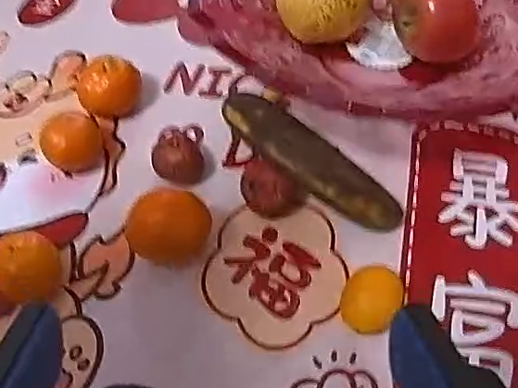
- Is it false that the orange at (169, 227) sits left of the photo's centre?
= no
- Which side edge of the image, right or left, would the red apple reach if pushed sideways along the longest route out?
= left
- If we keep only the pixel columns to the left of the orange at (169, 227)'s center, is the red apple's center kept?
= no
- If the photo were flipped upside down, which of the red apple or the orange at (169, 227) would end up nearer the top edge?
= the orange
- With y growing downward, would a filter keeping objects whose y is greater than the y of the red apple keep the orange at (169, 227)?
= yes
